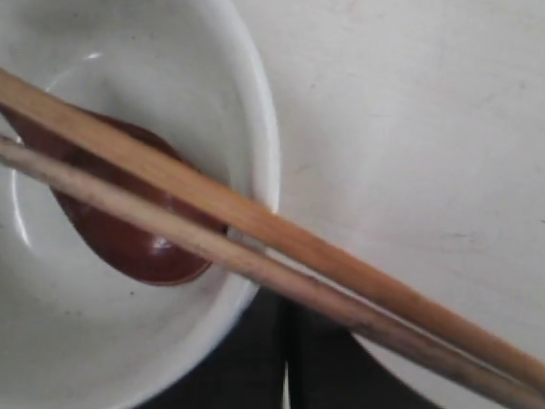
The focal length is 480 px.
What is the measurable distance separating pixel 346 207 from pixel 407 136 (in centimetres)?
2.9

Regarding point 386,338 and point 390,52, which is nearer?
point 386,338

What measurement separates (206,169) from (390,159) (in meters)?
0.06

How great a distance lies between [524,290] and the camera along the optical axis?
142 millimetres

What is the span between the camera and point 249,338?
85 mm

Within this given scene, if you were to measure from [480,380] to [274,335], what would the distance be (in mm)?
43

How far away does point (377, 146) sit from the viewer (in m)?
0.15

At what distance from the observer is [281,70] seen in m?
0.15

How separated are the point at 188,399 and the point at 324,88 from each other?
112 millimetres

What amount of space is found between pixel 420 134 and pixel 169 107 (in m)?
0.08

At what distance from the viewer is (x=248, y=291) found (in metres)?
0.11

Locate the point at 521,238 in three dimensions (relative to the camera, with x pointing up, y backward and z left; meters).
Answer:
(-0.010, -0.143, -0.074)

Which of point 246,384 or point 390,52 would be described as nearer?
point 246,384

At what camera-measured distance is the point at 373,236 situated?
0.15 m

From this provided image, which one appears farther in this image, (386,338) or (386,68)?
(386,68)

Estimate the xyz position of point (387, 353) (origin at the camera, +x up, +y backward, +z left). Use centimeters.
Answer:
(-4.6, -15.0, -3.6)

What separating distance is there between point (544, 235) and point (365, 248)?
52mm

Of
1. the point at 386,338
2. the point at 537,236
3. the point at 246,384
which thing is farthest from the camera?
the point at 537,236

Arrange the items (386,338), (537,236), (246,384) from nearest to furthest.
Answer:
(246,384) < (386,338) < (537,236)

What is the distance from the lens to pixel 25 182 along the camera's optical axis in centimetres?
16.4

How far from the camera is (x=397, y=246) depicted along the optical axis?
15.0cm

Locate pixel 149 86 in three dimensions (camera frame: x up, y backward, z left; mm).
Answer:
(38, -151, 39)

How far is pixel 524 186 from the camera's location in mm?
142
